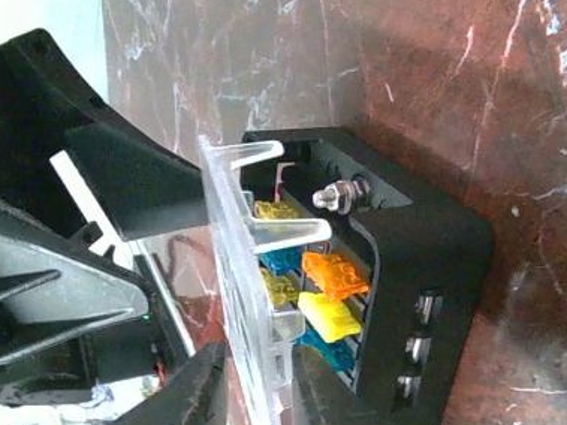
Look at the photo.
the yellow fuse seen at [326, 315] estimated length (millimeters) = 15
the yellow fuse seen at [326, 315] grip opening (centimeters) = 1
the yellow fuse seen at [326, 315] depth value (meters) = 0.16
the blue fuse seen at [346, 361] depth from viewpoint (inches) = 6
